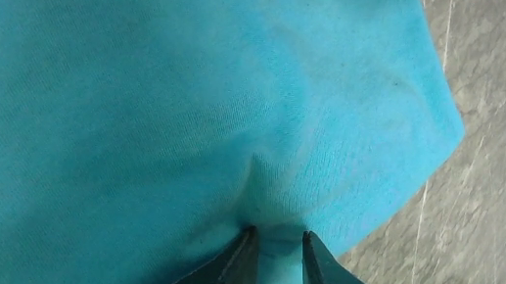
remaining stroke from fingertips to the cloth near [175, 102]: 0.8 cm
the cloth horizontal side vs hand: left
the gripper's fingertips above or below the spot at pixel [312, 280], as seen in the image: above
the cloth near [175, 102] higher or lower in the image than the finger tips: higher
